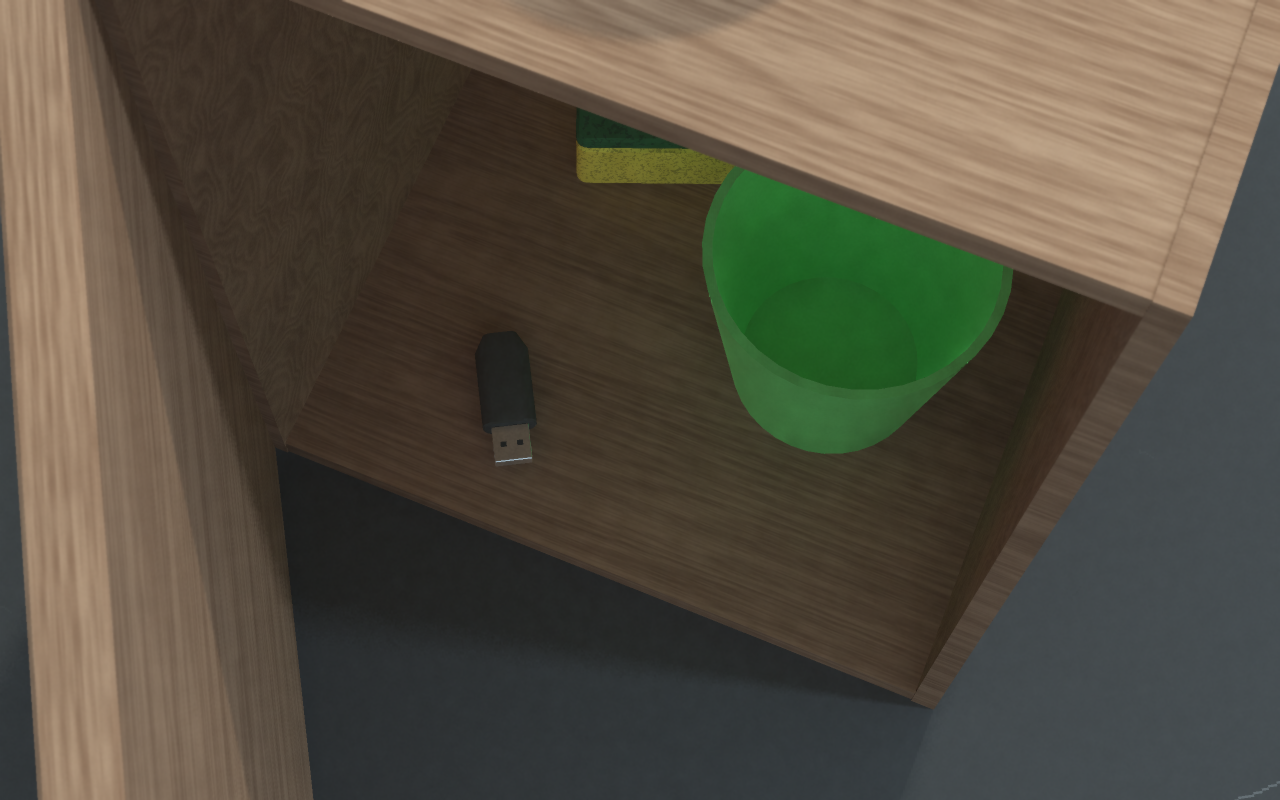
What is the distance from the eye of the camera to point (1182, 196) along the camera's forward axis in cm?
39.3

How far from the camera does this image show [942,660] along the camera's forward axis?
0.624m

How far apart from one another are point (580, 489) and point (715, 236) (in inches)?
4.08

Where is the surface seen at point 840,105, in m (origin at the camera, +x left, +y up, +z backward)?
(-0.037, 0.054, -0.398)

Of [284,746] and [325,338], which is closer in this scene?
[284,746]

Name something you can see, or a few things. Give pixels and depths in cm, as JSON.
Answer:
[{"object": "cup", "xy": [838, 312], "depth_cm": 70.9}]

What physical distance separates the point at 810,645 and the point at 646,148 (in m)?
0.170

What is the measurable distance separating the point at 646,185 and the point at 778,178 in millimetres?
331

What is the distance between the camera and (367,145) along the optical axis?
2.155 feet

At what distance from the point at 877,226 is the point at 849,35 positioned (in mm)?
283

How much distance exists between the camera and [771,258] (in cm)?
69.2

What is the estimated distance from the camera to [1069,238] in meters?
0.389

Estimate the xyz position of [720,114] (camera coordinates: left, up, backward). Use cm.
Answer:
(-1.5, 5.3, -39.7)

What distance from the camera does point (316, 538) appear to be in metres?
0.689

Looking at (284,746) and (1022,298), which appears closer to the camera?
(284,746)

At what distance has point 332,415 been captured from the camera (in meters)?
0.696

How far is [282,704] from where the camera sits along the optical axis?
608 mm

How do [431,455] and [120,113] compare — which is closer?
[120,113]
